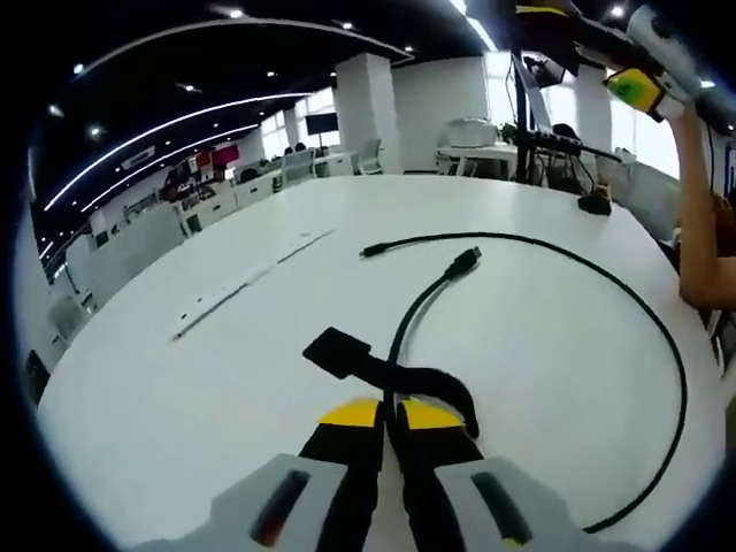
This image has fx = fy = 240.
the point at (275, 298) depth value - 25 cm
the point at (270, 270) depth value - 31 cm
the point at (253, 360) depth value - 18 cm
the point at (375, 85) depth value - 297 cm
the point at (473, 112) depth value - 333 cm
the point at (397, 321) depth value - 20 cm
